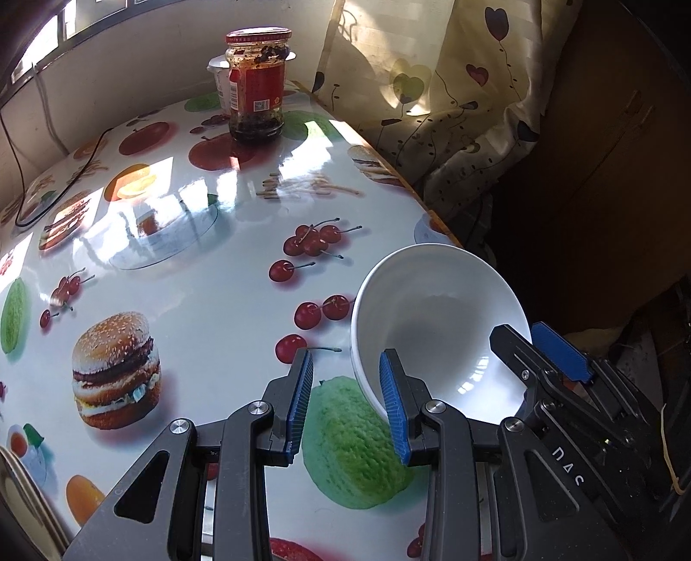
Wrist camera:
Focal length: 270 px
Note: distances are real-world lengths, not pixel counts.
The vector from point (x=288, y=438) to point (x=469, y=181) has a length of 464 mm.
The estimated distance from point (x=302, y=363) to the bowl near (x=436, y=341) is 92 mm.
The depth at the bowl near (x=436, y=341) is 158 mm.
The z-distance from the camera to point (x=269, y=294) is 179 mm.
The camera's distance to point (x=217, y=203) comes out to 209 mm.
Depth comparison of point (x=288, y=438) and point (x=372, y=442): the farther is point (x=372, y=442).
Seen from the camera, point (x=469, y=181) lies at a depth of 396 mm.
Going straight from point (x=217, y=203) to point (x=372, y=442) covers 225 mm.
